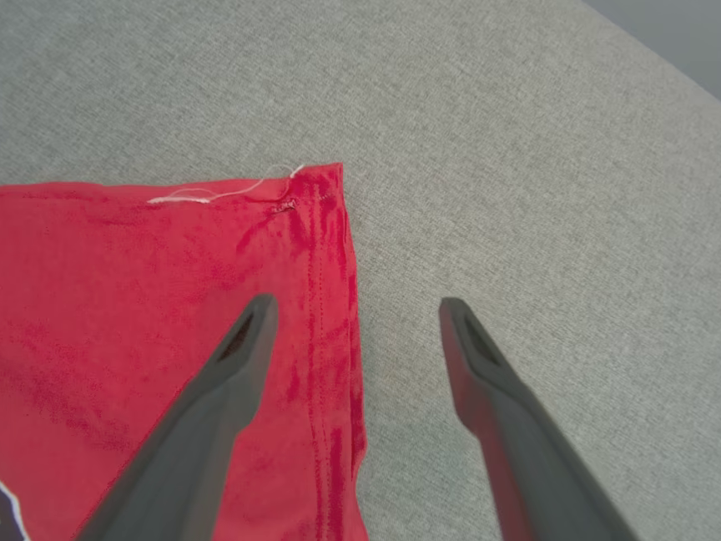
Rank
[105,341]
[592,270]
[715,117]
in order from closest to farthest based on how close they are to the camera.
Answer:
1. [105,341]
2. [592,270]
3. [715,117]

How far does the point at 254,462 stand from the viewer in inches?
6.99

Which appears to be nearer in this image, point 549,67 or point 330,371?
point 330,371

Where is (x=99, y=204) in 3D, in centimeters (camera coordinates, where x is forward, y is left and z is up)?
(17.6, 11.7, 2.9)

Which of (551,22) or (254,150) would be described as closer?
(254,150)

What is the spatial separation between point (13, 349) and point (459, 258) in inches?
8.13

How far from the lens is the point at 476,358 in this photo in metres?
0.085

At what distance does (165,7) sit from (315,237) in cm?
13.6

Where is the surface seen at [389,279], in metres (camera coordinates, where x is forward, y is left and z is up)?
(0.198, -0.013, -0.004)

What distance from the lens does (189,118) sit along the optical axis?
0.189 m

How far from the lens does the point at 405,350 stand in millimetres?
197

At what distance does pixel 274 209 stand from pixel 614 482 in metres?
0.218

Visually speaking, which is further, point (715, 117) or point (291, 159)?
point (715, 117)

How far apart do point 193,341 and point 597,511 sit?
161 millimetres

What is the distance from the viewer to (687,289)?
0.232 metres

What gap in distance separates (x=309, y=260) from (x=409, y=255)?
0.162 ft

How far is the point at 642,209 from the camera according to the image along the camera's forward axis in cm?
23.3

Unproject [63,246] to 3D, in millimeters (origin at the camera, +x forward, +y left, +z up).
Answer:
(173, 131, 10)

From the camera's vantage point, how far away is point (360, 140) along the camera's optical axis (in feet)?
0.665

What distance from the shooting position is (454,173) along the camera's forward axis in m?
0.211

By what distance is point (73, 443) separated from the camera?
0.166 meters

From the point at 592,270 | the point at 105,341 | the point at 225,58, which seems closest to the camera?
the point at 105,341

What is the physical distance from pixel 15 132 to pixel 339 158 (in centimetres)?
14.9
